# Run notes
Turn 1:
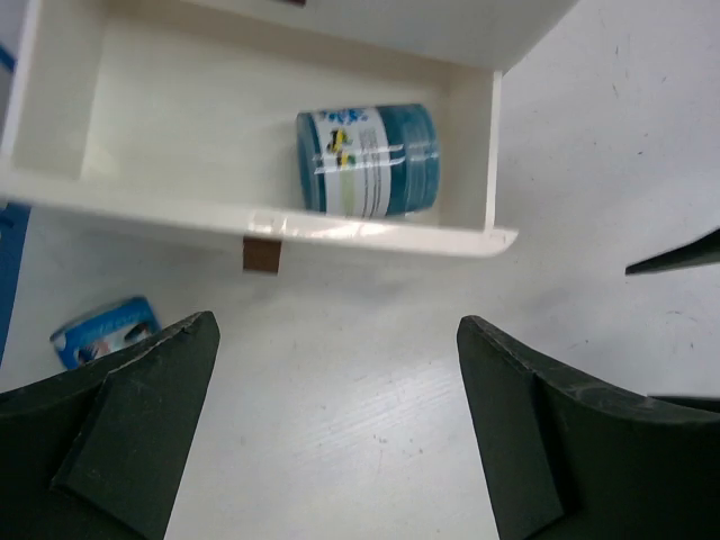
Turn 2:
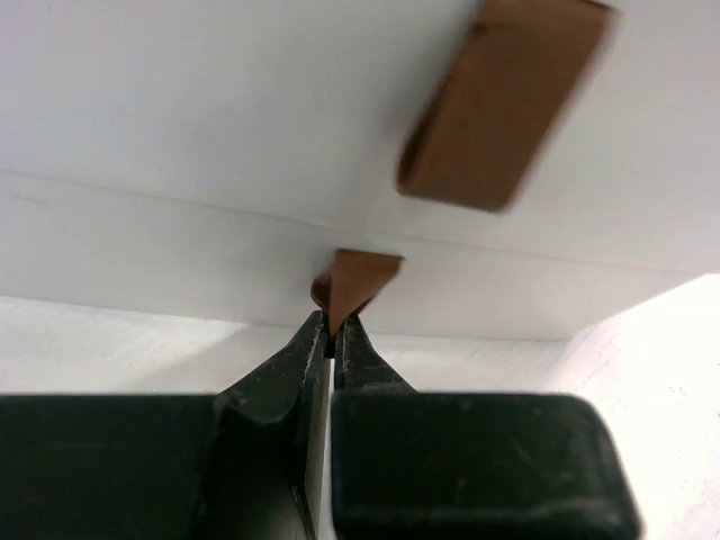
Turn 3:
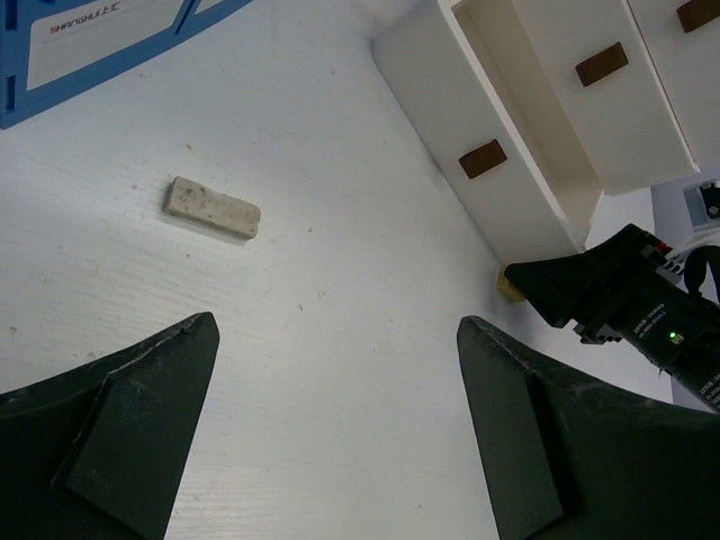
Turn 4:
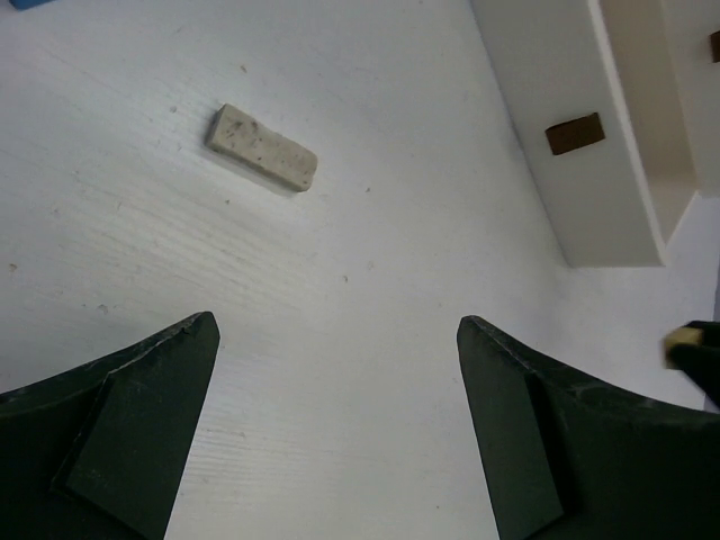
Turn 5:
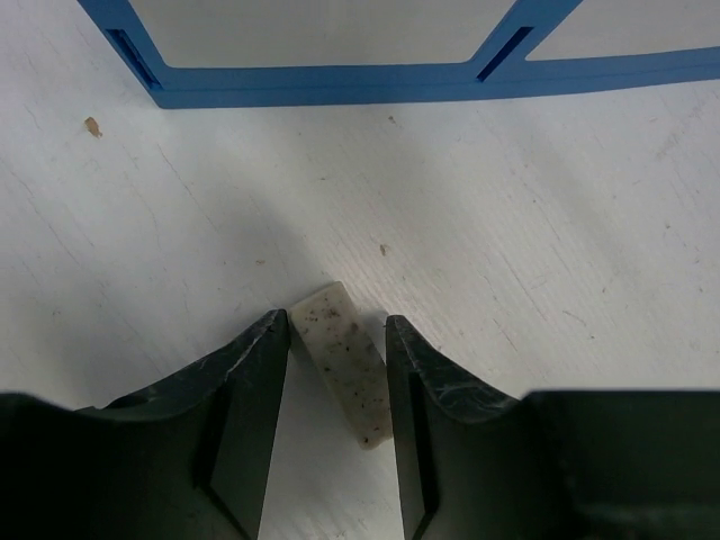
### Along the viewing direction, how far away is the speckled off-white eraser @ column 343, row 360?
Roughly 14.4 centimeters from the viewpoint.

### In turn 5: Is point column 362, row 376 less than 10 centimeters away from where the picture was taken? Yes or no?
No

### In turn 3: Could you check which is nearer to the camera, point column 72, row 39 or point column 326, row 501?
It's point column 72, row 39.

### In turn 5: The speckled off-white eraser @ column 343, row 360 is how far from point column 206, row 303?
~5.0 centimeters

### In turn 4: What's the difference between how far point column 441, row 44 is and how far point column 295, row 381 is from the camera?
6.7 centimeters, approximately.

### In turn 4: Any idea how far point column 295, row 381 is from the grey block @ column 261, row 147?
I get 12.1 centimeters.

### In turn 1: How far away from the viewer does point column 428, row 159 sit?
23.5 centimeters, roughly.

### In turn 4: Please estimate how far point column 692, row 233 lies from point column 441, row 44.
Around 51.5 centimeters, point to point.

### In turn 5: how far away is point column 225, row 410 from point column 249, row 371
About 1.8 centimeters, straight-line.

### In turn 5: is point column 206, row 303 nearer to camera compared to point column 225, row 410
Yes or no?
No

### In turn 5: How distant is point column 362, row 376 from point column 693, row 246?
Straight line: 14.2 centimeters.

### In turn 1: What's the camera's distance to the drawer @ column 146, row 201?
20.2 centimeters, roughly.

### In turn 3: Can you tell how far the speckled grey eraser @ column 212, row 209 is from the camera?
About 25.7 centimeters from the camera.

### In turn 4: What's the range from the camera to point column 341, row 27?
Approximately 25.4 centimeters.

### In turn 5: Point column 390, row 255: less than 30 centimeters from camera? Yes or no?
Yes

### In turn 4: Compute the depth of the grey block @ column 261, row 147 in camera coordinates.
Somewhere near 21.2 centimeters.

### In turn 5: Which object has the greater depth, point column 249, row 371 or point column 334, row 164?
Point column 334, row 164, I'd say.

